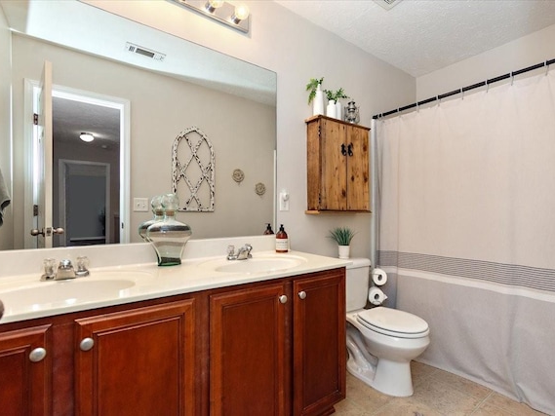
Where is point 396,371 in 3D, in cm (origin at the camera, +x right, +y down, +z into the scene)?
(72, 100, 173)

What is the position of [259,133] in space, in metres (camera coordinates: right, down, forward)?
(-0.11, -0.48, 1.88)

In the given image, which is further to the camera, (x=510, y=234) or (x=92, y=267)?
(x=510, y=234)

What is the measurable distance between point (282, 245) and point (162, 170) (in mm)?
815

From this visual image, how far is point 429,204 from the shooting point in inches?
83.0

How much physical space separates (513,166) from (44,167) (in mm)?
2480

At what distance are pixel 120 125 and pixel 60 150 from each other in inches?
11.0

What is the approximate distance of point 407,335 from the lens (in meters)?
1.59

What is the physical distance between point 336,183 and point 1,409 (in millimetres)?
1855

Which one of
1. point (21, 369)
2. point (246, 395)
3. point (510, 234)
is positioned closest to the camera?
point (21, 369)

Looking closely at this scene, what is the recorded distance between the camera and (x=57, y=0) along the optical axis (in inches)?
50.8

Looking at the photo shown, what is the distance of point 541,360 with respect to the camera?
1.59m

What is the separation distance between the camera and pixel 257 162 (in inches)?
73.2

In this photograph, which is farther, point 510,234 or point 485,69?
point 485,69

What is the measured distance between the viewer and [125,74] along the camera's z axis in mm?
1441

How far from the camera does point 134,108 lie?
146cm

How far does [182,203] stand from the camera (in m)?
1.58

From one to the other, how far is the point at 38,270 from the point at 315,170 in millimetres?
1570

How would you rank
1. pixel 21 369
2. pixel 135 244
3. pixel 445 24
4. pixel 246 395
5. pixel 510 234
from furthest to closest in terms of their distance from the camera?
pixel 445 24 → pixel 510 234 → pixel 135 244 → pixel 246 395 → pixel 21 369

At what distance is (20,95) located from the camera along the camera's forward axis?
4.01 ft

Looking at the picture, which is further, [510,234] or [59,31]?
[510,234]

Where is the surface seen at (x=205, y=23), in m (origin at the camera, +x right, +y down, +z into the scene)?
(-0.41, -1.06, 1.66)

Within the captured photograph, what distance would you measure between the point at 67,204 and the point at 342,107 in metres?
1.92
